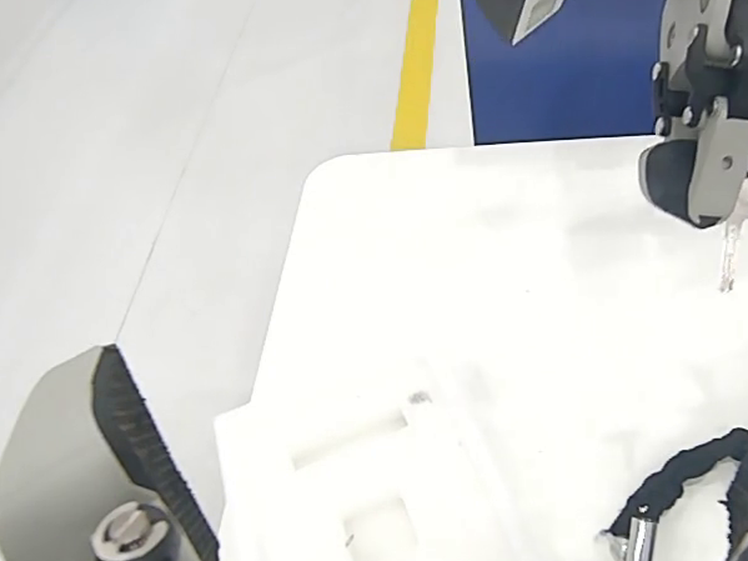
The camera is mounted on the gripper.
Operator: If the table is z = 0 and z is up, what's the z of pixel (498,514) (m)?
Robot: 0.031 m
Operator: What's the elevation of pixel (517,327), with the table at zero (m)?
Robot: 0.000 m
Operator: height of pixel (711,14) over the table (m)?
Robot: 0.321 m
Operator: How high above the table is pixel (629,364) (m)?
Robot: 0.000 m
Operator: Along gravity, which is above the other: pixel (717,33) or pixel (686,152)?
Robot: pixel (717,33)
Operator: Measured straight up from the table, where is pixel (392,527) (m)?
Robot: 0.025 m
